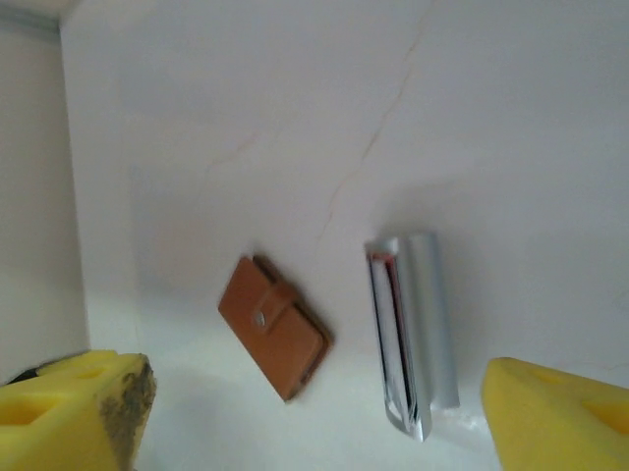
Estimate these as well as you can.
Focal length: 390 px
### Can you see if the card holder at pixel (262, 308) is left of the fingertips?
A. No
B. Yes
B

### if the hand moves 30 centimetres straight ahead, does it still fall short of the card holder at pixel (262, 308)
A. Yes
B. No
B

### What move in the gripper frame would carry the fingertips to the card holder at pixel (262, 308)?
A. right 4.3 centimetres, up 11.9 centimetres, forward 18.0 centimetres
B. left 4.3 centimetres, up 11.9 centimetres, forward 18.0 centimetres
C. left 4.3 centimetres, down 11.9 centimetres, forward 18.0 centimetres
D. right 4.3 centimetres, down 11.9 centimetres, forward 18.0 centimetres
C

